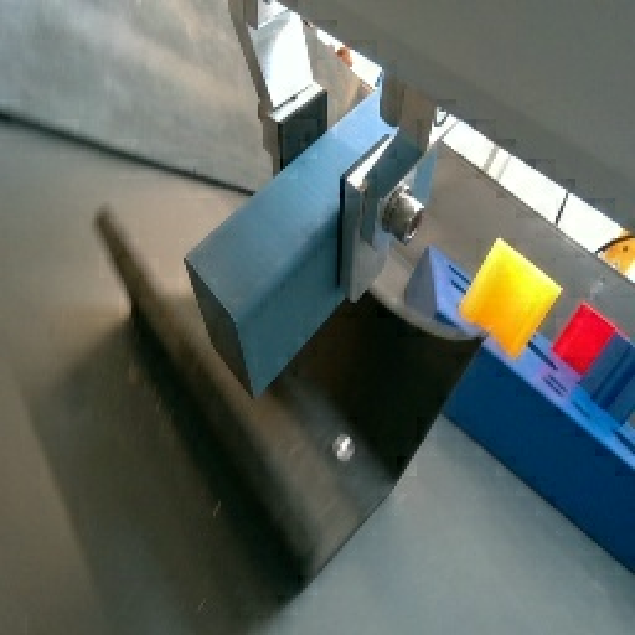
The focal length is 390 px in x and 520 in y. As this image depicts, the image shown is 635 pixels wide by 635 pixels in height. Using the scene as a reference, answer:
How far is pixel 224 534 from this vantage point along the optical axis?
5.06 inches

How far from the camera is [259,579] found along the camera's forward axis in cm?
12.4

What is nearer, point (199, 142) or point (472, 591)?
point (472, 591)

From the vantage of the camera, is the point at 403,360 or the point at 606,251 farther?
the point at 606,251

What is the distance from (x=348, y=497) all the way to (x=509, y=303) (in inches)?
7.95

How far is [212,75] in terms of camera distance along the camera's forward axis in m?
0.376

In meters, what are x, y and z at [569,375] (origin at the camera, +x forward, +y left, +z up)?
(0.384, -0.260, -0.044)

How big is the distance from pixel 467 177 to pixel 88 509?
1.964ft

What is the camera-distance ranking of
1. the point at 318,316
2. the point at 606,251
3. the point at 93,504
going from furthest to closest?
the point at 606,251 > the point at 318,316 > the point at 93,504

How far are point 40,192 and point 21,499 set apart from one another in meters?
0.150

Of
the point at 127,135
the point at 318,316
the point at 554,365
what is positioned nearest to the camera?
the point at 318,316

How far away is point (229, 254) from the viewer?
116mm

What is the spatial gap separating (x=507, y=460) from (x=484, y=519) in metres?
0.079

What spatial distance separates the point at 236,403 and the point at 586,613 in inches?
8.36

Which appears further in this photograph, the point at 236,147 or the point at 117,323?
the point at 236,147

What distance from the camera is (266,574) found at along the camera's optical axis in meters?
0.127

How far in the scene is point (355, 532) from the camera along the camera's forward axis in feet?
0.522

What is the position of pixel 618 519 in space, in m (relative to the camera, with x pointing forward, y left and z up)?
(0.274, -0.221, -0.109)

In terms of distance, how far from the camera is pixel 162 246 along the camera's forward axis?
235 millimetres

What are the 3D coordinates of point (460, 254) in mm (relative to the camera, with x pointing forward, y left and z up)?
(577, -224, 71)

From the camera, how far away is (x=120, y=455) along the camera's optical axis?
0.127 meters

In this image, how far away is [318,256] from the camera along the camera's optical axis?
12.1cm

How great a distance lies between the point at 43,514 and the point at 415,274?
0.416m
